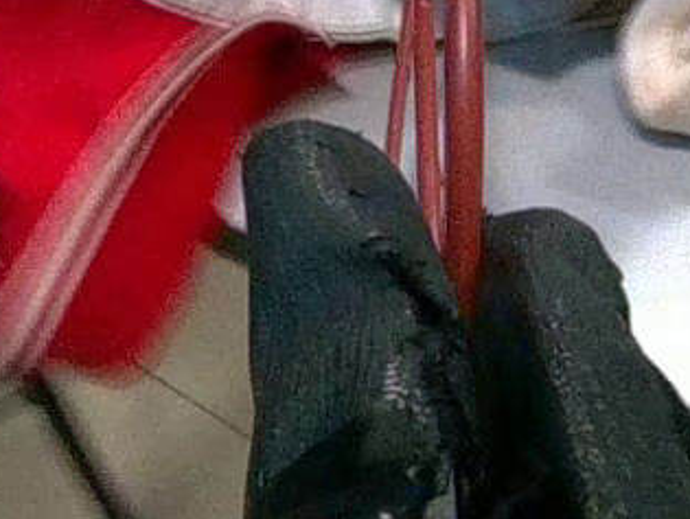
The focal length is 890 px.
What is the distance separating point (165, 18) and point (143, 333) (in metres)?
0.11

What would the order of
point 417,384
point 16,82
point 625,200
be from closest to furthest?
point 417,384 → point 625,200 → point 16,82

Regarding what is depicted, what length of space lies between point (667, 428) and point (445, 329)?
1.7 cm

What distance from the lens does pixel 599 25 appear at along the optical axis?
286 millimetres

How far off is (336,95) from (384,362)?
9.29 inches

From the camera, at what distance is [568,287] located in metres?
0.07

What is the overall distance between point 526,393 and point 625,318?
0.01m

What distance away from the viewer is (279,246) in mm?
74

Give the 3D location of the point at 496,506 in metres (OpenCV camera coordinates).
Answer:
(0.011, 0.017, 0.064)

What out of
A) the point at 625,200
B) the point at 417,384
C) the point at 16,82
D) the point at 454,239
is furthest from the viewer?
the point at 16,82

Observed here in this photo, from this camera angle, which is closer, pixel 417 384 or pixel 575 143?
pixel 417 384

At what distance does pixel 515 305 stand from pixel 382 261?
13mm

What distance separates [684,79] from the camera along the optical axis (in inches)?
8.84

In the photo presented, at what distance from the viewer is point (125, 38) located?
297 mm

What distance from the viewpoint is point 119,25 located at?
1.001 ft

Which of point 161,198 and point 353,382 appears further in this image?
point 161,198

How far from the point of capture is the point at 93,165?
24.1 cm

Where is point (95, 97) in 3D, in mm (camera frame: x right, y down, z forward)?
(-78, -50, 277)

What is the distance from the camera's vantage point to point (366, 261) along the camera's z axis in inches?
2.68

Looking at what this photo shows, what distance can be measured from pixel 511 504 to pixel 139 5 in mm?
281

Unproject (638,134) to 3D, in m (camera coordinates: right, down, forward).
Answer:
(0.080, -0.034, 0.237)

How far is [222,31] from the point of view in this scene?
0.27 meters

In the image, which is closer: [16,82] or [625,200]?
[625,200]
